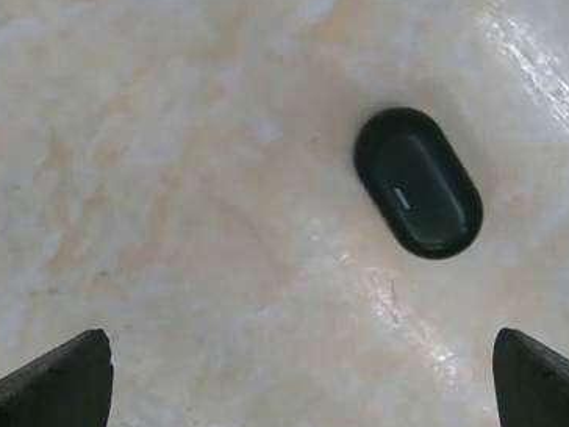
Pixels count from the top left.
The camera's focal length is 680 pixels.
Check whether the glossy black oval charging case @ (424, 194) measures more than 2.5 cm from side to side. yes
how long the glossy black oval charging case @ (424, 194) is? 6.6 cm
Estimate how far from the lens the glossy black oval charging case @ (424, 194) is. 27.5 cm
